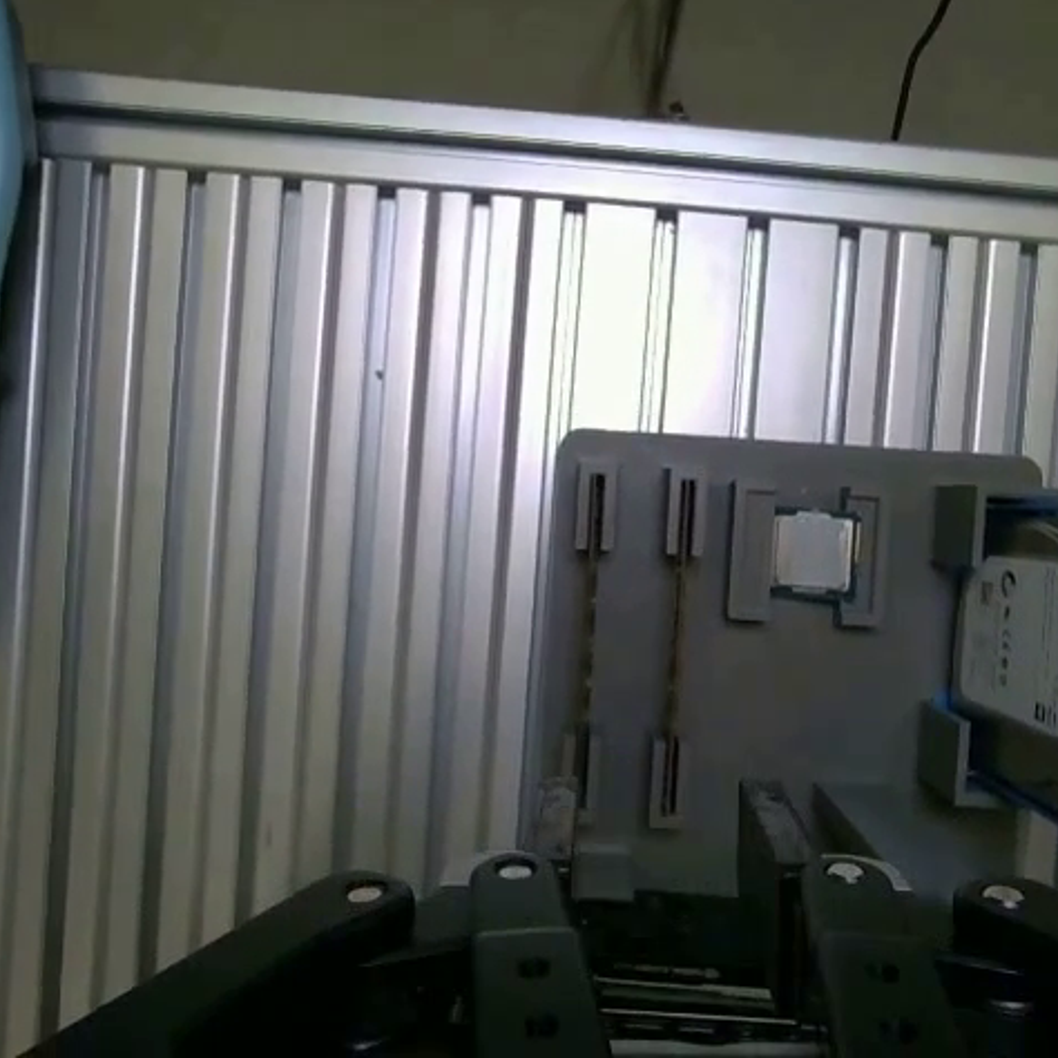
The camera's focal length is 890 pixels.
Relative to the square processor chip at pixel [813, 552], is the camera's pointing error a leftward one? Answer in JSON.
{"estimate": "yes"}
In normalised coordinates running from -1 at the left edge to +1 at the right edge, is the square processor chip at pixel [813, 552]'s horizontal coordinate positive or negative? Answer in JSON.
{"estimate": "positive"}
